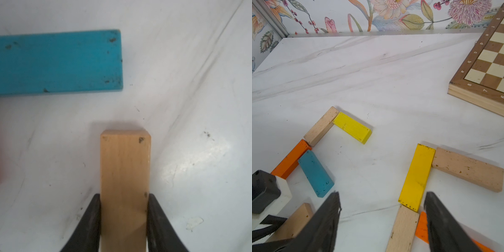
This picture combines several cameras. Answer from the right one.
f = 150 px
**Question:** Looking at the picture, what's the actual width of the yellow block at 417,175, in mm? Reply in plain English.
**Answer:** Around 30 millimetres across.

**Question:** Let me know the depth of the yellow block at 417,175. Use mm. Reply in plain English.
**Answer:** The depth is 237 millimetres.

